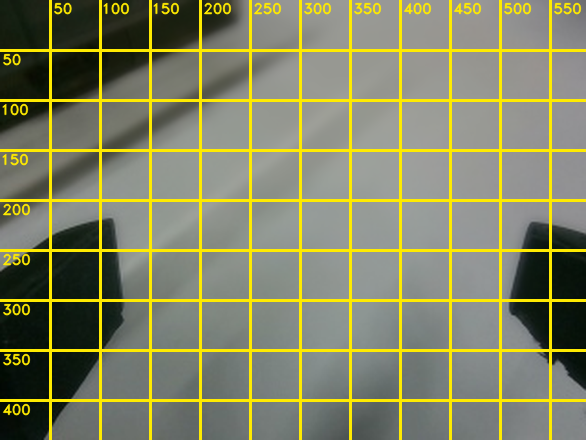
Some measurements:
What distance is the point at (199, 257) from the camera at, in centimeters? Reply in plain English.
Close to 14.8cm.
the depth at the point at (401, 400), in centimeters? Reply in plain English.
12.8cm from the camera.
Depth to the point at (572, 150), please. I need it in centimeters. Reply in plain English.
That's 21.2cm.
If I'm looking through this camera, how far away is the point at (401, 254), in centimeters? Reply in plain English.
Maybe 16.0cm.
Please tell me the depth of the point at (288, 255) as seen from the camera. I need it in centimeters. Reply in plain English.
Approximately 15.4cm.
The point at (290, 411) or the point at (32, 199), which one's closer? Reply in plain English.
The point at (290, 411), by the look of it.
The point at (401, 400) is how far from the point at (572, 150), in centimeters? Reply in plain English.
Just about 16.8cm.
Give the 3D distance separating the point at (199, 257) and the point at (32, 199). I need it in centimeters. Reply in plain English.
Around 7.3cm.
